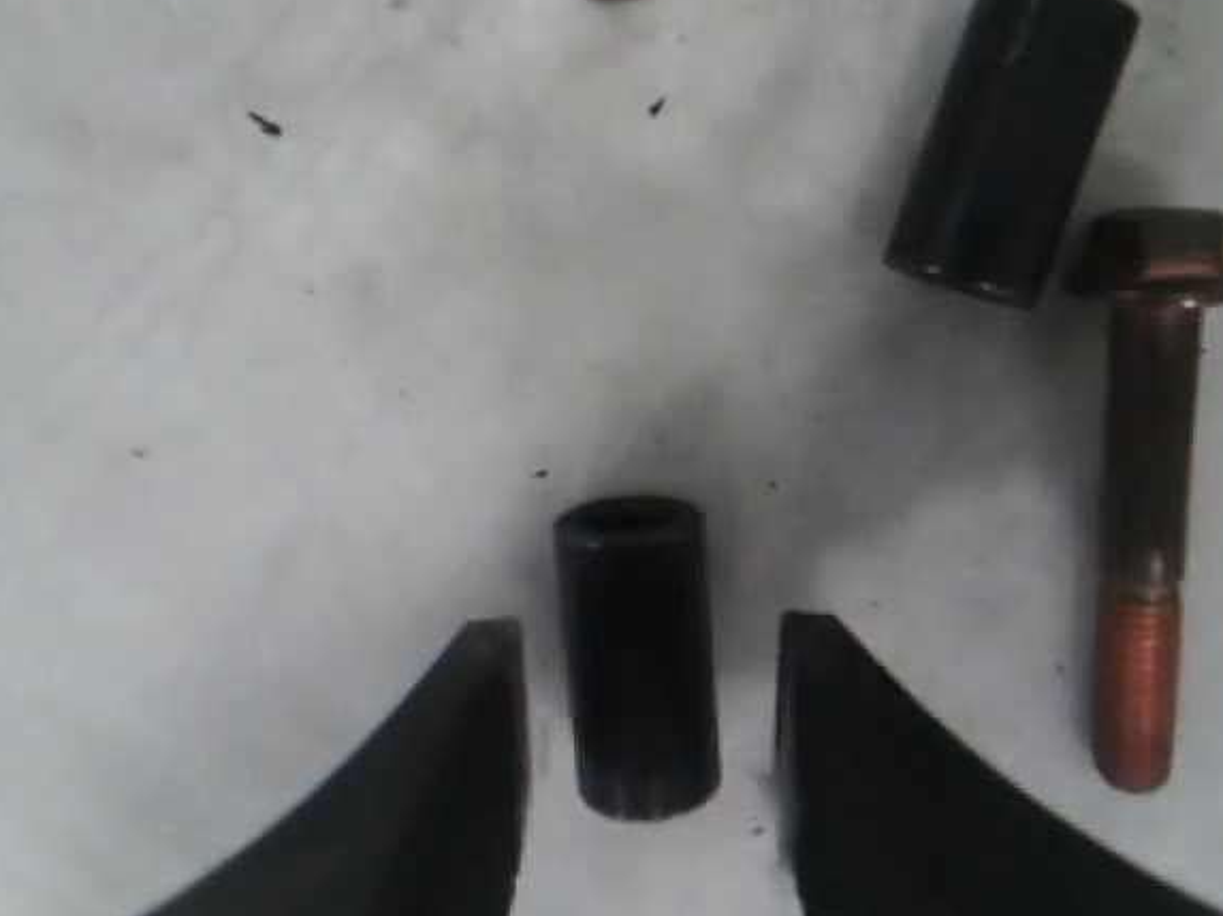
Depth of the sleeve at column 639, row 660 from the viewer?
~12.2 centimetres
How far should the jaws open to grab the sleeve at column 639, row 660?
~1.8 centimetres
Please, the length of the sleeve at column 639, row 660?
~3.9 centimetres
